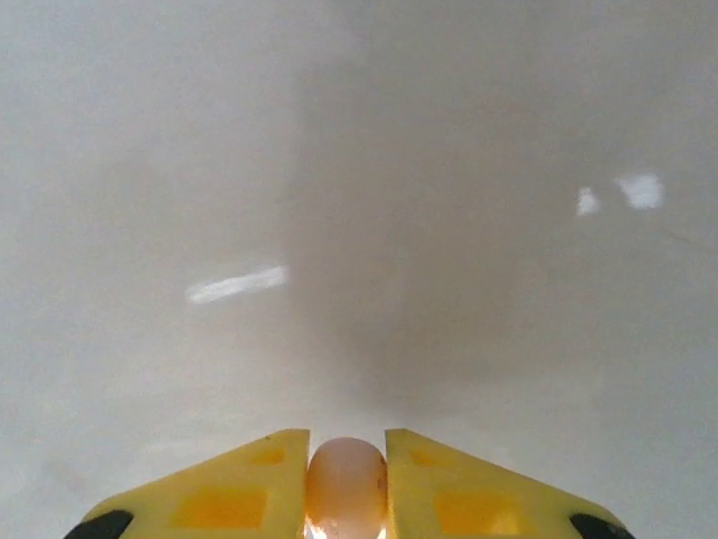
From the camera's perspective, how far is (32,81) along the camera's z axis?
3.20 inches

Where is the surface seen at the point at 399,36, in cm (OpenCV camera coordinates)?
(0.6, -3.2, 7.2)

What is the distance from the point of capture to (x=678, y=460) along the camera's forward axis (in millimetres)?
106

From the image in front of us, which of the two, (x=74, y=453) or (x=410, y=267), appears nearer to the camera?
(x=410, y=267)

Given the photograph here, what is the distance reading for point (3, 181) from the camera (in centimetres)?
9.2

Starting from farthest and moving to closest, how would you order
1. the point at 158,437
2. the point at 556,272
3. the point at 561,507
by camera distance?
the point at 158,437 > the point at 556,272 > the point at 561,507

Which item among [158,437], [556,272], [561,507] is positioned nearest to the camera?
[561,507]

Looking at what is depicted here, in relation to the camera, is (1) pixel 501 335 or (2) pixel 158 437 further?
(2) pixel 158 437

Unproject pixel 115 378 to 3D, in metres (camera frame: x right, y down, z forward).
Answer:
(-0.054, 0.024, 0.115)

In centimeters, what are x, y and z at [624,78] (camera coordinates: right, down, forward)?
(3.6, -2.6, 7.1)

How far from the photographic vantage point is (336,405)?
11.1 centimetres

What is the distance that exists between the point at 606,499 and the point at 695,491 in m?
0.017

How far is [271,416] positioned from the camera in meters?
0.115

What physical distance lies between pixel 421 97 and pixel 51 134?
0.201ft

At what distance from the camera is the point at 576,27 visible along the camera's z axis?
68 millimetres

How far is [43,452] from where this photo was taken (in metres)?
0.134

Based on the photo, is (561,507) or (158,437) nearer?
(561,507)

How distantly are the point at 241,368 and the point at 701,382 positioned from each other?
8.7 centimetres

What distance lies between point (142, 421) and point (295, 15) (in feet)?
0.317

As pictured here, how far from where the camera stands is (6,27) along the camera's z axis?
0.077 m

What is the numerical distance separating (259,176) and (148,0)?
2.9 centimetres

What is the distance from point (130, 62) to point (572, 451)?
4.27 inches

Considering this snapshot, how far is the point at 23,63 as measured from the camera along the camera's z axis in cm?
8.0
